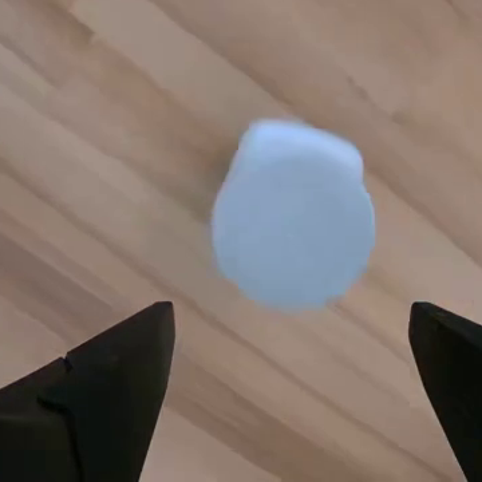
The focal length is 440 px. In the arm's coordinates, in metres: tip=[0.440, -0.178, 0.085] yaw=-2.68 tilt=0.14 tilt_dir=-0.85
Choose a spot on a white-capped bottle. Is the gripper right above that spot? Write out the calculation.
White-capped bottle: pixel (295, 214)
Where the gripper would land: (298, 314)
Error right in the picture ≈ -0.002 m
Error up in the picture ≈ 0.025 m
Picture right, in the arm's axes = (cos(yaw), sin(yaw)) = (cos(-2.68), sin(-2.68)) = (-0.895, -0.445)
Picture up, in the arm's axes = (-sin(yaw), cos(yaw)) = (0.445, -0.895)
Move = error right × picture right + error up × picture up = -0.002 × (-0.895, -0.445) + 0.025 × (0.445, -0.895) = (0.013, -0.021) m
Goal = tip + move = (0.440, -0.178) + (0.013, -0.021) = (0.453, -0.199) m
Length of the move = √(0.013² + (-0.021)²) = 0.025 m
Lined up (within 0.02 m)? 0.025 ≥ 0.02, so no
